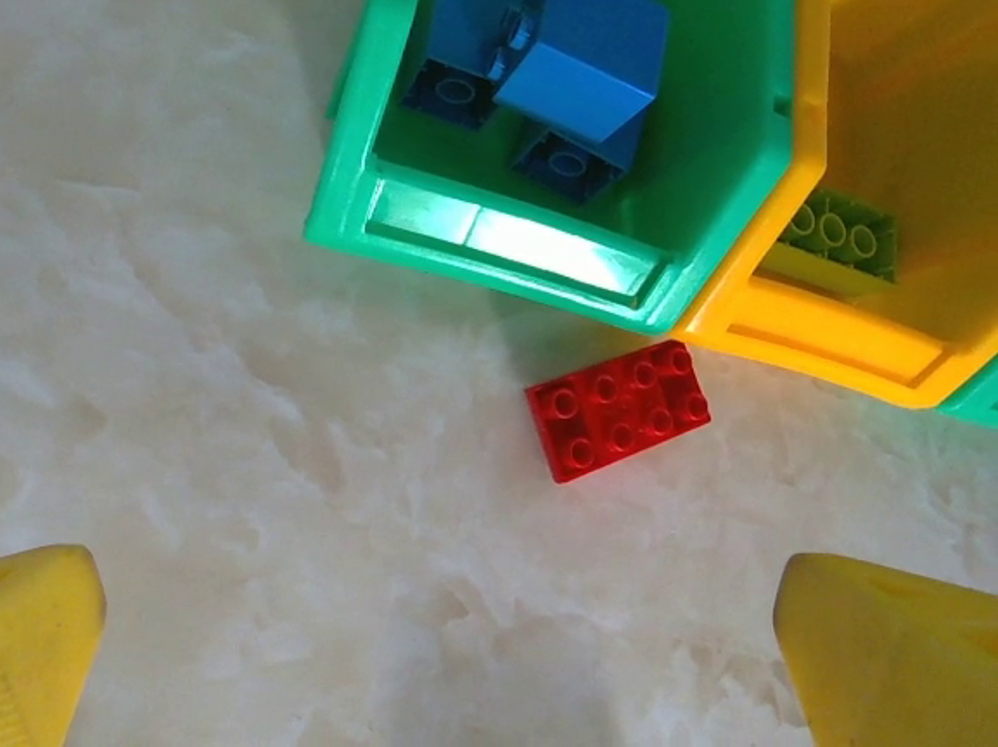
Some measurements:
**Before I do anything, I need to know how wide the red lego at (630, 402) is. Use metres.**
Something like 0.030 m.

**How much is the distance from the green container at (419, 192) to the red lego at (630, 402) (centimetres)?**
approx 10.0 cm

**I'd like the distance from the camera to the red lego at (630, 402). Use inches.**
Roughly 8.8 in from the viewpoint.

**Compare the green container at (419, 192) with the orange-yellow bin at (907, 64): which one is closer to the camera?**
It's the green container.

